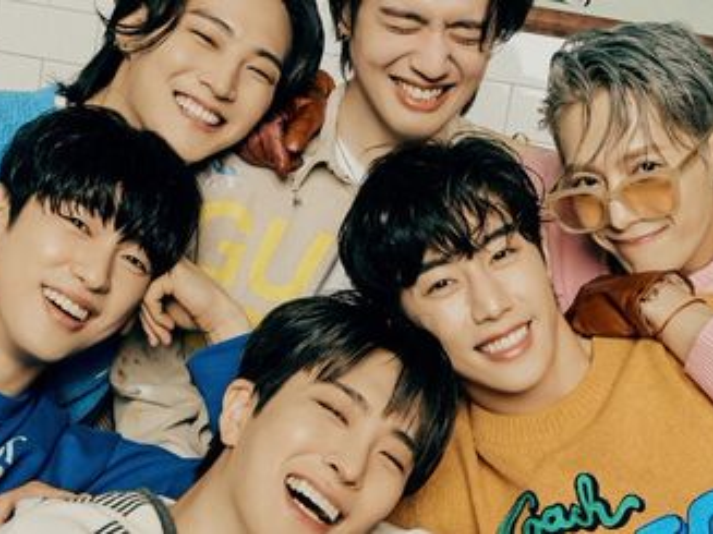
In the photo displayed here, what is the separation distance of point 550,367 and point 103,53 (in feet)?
2.74

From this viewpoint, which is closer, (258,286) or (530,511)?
(530,511)

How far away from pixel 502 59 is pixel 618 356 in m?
1.86

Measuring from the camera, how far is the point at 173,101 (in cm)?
176

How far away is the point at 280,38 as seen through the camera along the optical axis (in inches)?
70.7

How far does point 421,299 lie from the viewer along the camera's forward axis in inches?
62.3

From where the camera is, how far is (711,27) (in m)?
3.25

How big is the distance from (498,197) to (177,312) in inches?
18.1

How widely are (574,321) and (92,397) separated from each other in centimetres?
71

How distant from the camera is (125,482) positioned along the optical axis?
1.66m

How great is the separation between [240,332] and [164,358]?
218 mm

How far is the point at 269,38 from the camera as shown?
1.77 m

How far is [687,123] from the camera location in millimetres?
1748

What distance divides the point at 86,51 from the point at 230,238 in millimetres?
1849

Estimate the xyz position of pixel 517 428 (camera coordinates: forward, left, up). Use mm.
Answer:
(1595, -209, -209)

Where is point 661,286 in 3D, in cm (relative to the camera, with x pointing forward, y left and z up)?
(161, -40, -3)

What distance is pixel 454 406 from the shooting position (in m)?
1.54

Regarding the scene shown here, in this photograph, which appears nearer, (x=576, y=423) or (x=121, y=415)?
(x=576, y=423)

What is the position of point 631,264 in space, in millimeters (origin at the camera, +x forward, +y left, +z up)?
(1755, -394, 3)

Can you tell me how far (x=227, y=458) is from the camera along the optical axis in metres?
1.54
